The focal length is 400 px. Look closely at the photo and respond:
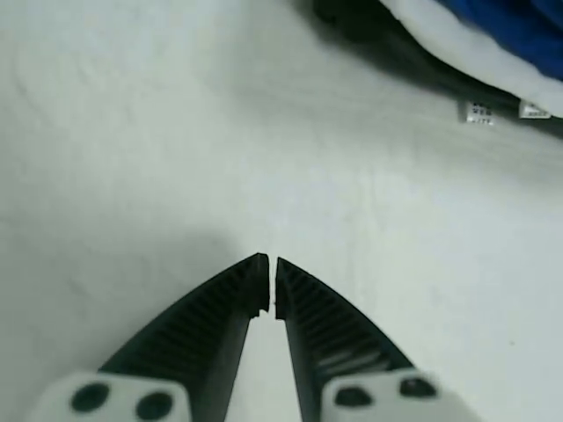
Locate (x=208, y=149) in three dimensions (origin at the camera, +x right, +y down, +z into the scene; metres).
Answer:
(-0.030, -0.023, 0.148)

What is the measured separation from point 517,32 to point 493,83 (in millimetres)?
19

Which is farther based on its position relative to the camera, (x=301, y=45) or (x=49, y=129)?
(x=301, y=45)

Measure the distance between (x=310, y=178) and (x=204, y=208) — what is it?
0.043 metres

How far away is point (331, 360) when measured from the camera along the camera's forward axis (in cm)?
8.6

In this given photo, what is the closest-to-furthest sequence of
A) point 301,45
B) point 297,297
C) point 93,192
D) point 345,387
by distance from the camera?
point 345,387
point 297,297
point 93,192
point 301,45

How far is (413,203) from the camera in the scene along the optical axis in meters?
0.165

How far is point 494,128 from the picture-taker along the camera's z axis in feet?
0.598

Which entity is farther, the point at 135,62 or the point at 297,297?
the point at 135,62

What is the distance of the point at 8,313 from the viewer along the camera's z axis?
12.2cm

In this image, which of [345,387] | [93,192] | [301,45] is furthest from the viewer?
[301,45]

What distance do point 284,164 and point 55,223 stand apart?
81mm

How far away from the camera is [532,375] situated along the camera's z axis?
0.539 feet

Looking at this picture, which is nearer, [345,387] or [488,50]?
[345,387]

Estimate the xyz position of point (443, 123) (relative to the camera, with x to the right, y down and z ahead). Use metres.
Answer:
(0.068, -0.039, 0.176)

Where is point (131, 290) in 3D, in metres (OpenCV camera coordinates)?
(-0.053, 0.026, 0.132)

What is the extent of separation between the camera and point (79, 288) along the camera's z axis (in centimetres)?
12.8

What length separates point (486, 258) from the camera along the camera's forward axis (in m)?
0.169

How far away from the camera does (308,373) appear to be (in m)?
0.084

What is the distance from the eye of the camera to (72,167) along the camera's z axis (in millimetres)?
135

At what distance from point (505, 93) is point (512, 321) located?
94 millimetres

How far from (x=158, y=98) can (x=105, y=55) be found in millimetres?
24

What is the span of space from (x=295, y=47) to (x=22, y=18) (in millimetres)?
100
